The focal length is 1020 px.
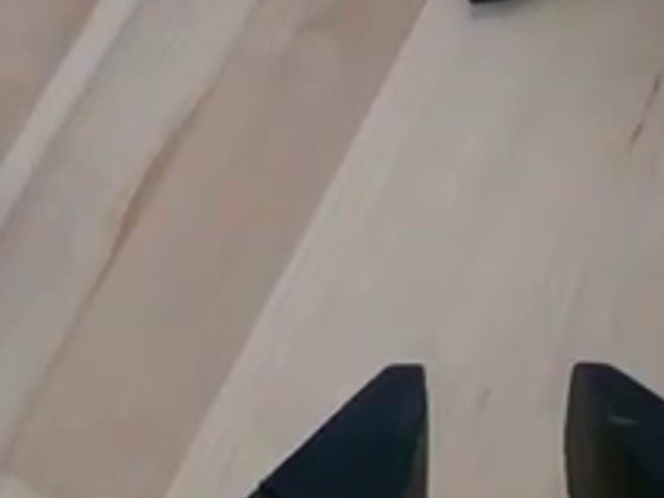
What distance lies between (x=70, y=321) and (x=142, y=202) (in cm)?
4.1

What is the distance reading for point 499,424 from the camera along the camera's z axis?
0.911ft

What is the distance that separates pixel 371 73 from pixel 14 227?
11.7 cm

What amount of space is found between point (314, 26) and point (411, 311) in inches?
3.72

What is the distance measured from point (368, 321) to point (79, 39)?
0.129 meters

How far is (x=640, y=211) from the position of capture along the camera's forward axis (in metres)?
0.287

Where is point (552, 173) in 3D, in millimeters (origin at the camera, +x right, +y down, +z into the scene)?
(65, -22, 293)

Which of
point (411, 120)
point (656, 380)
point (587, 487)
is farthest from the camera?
point (411, 120)

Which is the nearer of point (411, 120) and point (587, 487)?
point (587, 487)

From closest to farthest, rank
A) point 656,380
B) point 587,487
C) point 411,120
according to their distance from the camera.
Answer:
point 587,487 < point 656,380 < point 411,120

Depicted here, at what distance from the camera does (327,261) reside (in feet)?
0.971

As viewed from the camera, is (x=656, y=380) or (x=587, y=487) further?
(x=656, y=380)

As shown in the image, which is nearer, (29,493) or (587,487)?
(587,487)

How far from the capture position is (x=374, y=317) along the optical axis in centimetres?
29.0

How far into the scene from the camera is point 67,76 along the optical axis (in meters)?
0.321

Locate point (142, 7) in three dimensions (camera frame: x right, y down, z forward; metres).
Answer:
(-0.059, -0.076, 0.324)

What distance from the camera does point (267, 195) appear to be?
0.995 feet

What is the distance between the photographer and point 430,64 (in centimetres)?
30.7

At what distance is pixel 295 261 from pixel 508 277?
62mm

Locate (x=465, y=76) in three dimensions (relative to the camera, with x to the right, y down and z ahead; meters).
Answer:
(0.041, -0.052, 0.304)

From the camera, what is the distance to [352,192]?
0.300 meters

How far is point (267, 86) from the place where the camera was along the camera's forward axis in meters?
0.312

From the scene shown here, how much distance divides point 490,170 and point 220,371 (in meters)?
0.097
